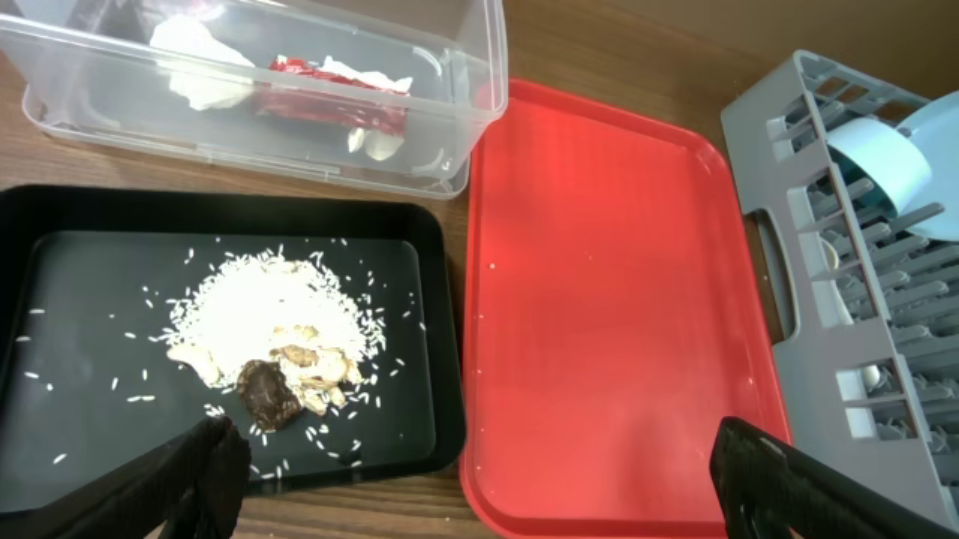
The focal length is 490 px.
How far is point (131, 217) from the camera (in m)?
0.313
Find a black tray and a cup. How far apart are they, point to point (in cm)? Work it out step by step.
Black tray: pixel (95, 241), depth ≈ 31.4 cm
Cup: pixel (874, 151), depth ≈ 48.2 cm
Difference in the image plane ≈ 65.5 cm
Depth difference = 48.2 - 31.4 = 16.8 cm
Total distance = √(difference in the image plane² + depth difference²) = √(65.5² + 16.8²) = 67.6 cm
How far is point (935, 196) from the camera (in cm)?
54.8
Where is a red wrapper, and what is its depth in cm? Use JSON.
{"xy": [297, 104], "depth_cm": 31.5}
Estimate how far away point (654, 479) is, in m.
0.374
